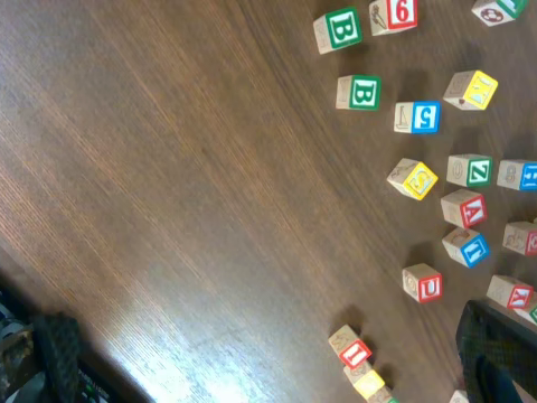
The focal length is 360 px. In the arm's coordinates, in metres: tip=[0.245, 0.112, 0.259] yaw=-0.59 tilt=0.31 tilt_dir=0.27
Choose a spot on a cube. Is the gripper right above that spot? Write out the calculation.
Cube: at (411, 178)
Spot straight below the gripper: (199, 175)
Error right in the image ≈ 0.212 m
Error up in the image ≈ -0.004 m
Image right, in the arm's axes = (cos(yaw), sin(yaw)) = (cos(-0.59), sin(-0.59)) = (0.831, -0.556)
Image up, in the arm's axes = (-sin(yaw), cos(yaw)) = (0.556, 0.831)
Move = error right × image right + error up × image up = 0.212 × (0.831, -0.556) + (-0.004) × (0.556, 0.831) = (0.174, -0.121) m
New position = tip + move = (0.245, 0.112) + (0.174, -0.121) = (0.419, -0.009) m
Length of the move = √(0.174² + (-0.121)²) = 0.212 m
Lined up (within 0.02 m)? 0.212 ≥ 0.02, so no
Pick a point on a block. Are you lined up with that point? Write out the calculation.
Block: at (473, 85)
Spot straight below the gripper: (199, 175)
Error right in the image ≈ 0.271 m
Error up in the image ≈ 0.090 m
Image right, in the arm's axes = (cos(yaw), sin(yaw)) = (cos(-0.59), sin(-0.59)) = (0.831, -0.556)
Image up, in the arm's axes = (-sin(yaw), cos(yaw)) = (0.556, 0.831)
Move = error right × image right + error up × image up = 0.271 × (0.831, -0.556) + 0.090 × (0.556, 0.831) = (0.275, -0.076) m
New position = tip + move = (0.245, 0.112) + (0.275, -0.076) = (0.520, 0.036) m
Length of the move = √(0.275² + (-0.076)²) = 0.285 m
Lined up (within 0.02 m)? 0.285 ≥ 0.02, so no
